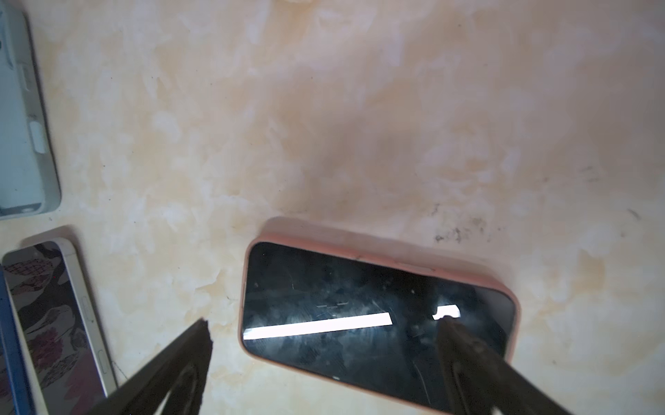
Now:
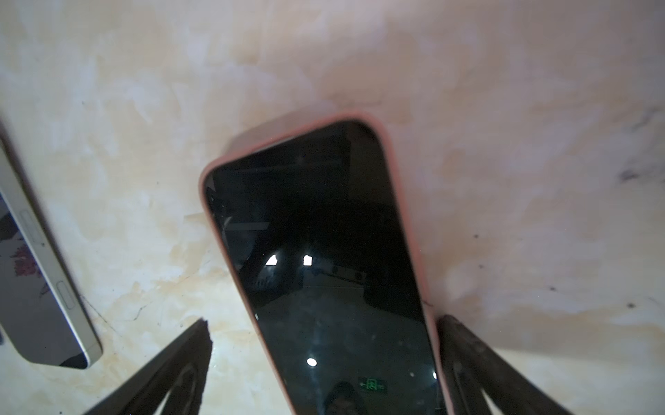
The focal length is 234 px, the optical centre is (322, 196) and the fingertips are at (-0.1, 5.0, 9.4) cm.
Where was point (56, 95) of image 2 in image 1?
[118, 218]
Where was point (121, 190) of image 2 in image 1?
[153, 274]
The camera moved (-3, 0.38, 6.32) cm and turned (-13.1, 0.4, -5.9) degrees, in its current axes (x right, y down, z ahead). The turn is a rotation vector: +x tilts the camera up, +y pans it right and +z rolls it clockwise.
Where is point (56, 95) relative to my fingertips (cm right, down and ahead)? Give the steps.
In image 1: (118, 218)
Lens distortion: small
Without the rotation = (118, 218) rotated by (13.1, -0.4, 5.9) degrees = (114, 143)
Parallax in x = 114 - 56 = 58 px
Pixels from centre = 114 - 322 = -208 px
Depth = (focal length * move right - pixels from centre * move ahead) / parallax = (234 * (-3) - (-208) * 6.32) / 58 = (-702 - (-1314.56)) / 58 = 612.56 / 58 = 10.6 cm
Right of the camera ≈ -12.1 cm
Down from the camera ≈ -4.3 cm
Offset = (right, down, depth) - fingertips = (-12.1, -4.3, 10.6) - (-0.1, 5.0, 9.4) = (-12.0, -9.3, 1.2) cm
Is that point where the fingertips would close? no
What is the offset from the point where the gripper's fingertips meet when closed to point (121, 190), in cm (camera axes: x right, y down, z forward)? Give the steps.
In image 1: (153, 274)
Lens distortion: small
Without the rotation = (153, 274) rotated by (13.1, -0.4, 5.9) degrees = (153, 201)
Parallax in x = 153 - 121 = 32 px
Pixels from centre = 153 - 322 = -169 px
Depth = (focal length * move right - pixels from centre * move ahead) / parallax = (234 * (-3) - (-169) * 6.32) / 32 = (-702 - (-1068.08)) / 32 = 366.08 / 32 = 11.4 cm
Right of the camera = (x - centre x) * depth / focal length = (121 - 322) * 11.4 / 234 = -9.8 cm
Down from the camera = (y - centre y) * depth / focal length = (190 - 196) * 11.4 / 234 = -0.3 cm
Offset = (right, down, depth) - fingertips = (-9.8, -0.3, 11.4) - (-0.1, 5.0, 9.4) = (-9.7, -5.3, 2.0) cm
Is that point where the fingertips would close? no
